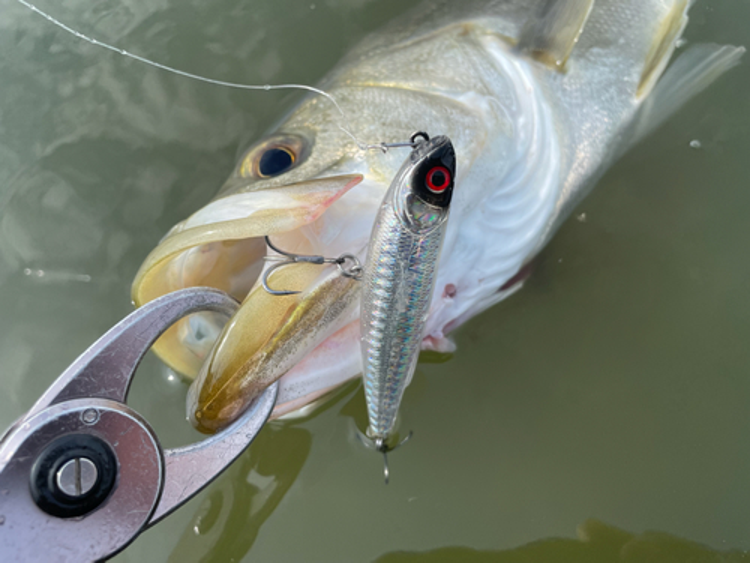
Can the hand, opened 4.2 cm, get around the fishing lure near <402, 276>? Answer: Yes.
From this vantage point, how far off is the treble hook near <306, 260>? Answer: Depth: 19.8 cm.
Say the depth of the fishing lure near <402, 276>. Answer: Looks like 17.6 cm.
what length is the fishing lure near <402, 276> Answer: close to 8.4 cm
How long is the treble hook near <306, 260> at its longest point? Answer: Around 3.0 cm, longest side.
